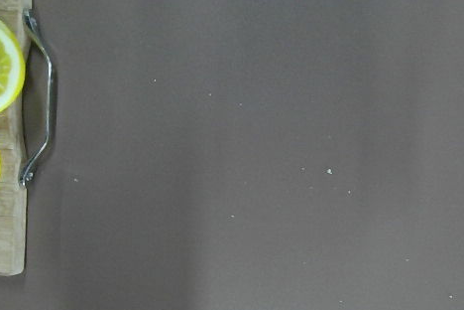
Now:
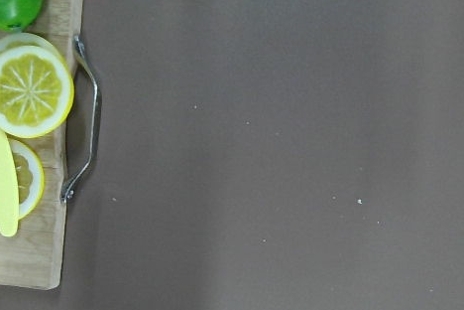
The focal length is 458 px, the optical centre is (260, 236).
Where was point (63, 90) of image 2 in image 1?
[14, 67]
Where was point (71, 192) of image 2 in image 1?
[30, 174]
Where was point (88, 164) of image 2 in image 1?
[46, 145]
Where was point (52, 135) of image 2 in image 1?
[5, 115]
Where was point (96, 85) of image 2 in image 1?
[50, 62]
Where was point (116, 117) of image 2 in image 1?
[73, 95]
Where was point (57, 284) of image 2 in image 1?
[20, 270]
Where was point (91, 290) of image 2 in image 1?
[57, 275]
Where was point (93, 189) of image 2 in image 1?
[53, 170]
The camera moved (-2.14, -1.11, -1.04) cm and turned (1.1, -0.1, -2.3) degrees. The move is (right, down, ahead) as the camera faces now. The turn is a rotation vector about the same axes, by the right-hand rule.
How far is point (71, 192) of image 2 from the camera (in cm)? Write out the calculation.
Same point in image 1: (30, 174)
Lens distortion: small
Corrected for the turn = (30, 174) rotated by (-1.1, 0.1, 2.3) degrees = (34, 174)
Disparity in x = 34 - 71 = -37 px
Pixels from centre = 34 - 260 = -226 px
Depth = (focal length * move right - pixels from centre * move ahead) / disparity = (458 * (-2.14) - (-226) * (-1.04)) / (-37) = (-980.12 - 235.04) / (-37) = -1215.16 / (-37) = 32.8 cm
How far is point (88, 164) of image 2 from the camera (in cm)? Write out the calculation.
Same point in image 1: (46, 145)
Lens distortion: small
Corrected for the turn = (46, 145) rotated by (-1.1, 0.1, 2.3) degrees = (51, 146)
Disparity in x = 51 - 88 = -37 px
Pixels from centre = 51 - 260 = -209 px
Depth = (focal length * move right - pixels from centre * move ahead) / disparity = (458 * (-2.14) - (-209) * (-1.04)) / (-37) = (-980.12 - 217.36) / (-37) = -1197.48 / (-37) = 32.4 cm
